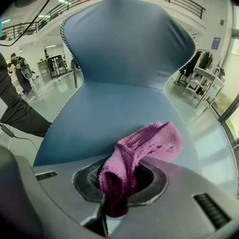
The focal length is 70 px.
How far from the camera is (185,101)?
1.20 meters

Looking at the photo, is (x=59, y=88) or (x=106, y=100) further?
(x=59, y=88)

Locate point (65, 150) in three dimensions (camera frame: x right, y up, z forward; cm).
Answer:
(-11.3, -6.4, 12.0)

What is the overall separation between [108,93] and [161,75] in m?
0.23

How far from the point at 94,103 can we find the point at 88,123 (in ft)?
0.22

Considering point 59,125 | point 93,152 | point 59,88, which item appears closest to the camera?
point 93,152

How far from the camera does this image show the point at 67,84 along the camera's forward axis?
1.31 meters

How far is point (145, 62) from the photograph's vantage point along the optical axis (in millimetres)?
207

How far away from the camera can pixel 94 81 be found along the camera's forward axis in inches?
10.68

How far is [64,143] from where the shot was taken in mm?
128

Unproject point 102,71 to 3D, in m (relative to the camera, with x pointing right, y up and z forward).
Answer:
(-0.068, 0.186, 0.240)

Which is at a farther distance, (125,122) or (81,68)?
(81,68)

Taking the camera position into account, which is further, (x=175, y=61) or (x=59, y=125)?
(x=175, y=61)

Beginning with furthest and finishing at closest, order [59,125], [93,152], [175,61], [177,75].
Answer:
[177,75], [175,61], [59,125], [93,152]

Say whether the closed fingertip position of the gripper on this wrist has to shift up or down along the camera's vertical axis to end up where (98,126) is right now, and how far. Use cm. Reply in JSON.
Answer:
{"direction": "up", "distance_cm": 3.5}

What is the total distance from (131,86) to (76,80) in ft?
4.17

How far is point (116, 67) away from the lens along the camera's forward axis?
22.8 cm

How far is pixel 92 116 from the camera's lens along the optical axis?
0.17 m

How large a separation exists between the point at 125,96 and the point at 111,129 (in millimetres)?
131

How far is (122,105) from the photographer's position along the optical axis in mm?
205

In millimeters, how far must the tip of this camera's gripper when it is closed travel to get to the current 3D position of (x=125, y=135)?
47

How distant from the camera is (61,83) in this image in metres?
1.38

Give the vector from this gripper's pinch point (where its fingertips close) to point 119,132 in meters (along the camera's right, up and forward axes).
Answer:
(0.003, 0.021, 0.045)

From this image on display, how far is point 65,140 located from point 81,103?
0.12m

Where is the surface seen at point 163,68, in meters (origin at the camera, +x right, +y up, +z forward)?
(0.174, 0.205, 0.212)

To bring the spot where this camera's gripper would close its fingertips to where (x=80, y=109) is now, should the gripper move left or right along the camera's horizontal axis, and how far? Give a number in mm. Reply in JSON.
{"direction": "left", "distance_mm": 109}

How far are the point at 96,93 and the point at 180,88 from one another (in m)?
2.69
